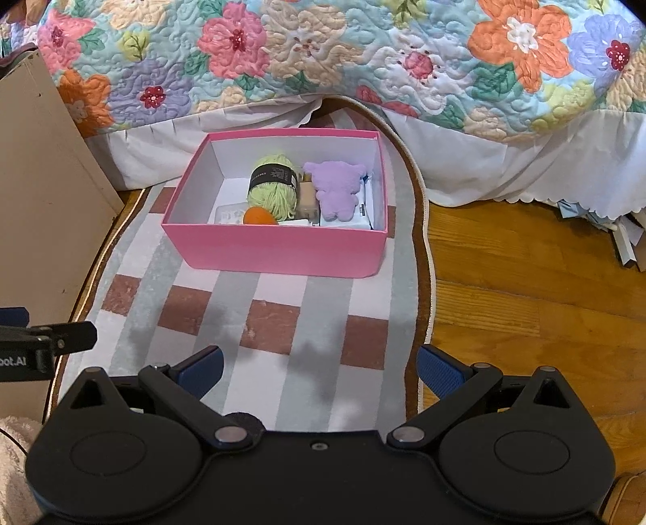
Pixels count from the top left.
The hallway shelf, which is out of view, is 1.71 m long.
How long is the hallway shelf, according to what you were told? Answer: The hallway shelf is 1.71 m long.
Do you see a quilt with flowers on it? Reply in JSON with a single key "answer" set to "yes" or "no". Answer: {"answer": "yes"}
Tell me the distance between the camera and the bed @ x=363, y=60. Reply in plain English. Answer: The depth at the bed @ x=363, y=60 is 323 mm.
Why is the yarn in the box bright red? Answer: The yarn isn't red; it's light green.
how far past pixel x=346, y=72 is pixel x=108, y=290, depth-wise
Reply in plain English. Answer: With pixel x=346, y=72 set to zero depth, pixel x=108, y=290 sits at 64 mm.
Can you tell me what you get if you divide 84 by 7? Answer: 84 divided by 7 is 12.
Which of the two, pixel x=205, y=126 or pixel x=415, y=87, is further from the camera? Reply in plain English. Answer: When pixel x=205, y=126 and pixel x=415, y=87 are compared by camera distance, the farther is pixel x=205, y=126.
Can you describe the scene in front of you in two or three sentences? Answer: An open box holding a ball of yarn, a small purple toy and a few other small items sits on a striped and checked rug over a wooden floor. Behind it hangs a colourful floral quilt with white fabric beneath it. Black gripper parts with blue pads fill the bottom of the view.
